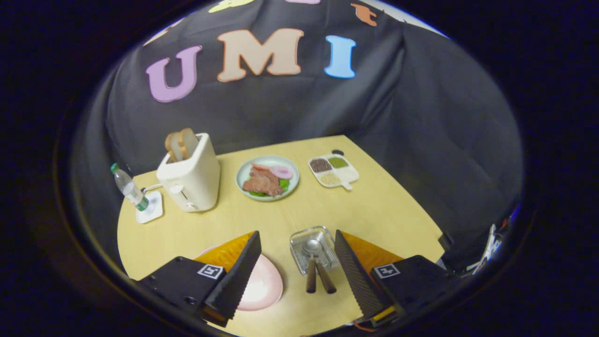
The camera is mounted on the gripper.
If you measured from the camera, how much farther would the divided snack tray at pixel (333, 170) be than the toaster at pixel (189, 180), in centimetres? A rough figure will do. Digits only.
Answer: 25
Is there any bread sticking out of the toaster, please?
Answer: Yes, there is.
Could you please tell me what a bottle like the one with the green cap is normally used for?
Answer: It is normally used for holding a drink or another liquid.
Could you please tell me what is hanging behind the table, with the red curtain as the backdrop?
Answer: The curtain behind the table is actually dark, nearly black, rather than red, and colourful letters are on it.
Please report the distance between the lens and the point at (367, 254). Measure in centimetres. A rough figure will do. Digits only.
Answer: 9
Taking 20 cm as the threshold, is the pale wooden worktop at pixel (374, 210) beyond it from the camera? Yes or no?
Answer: Yes
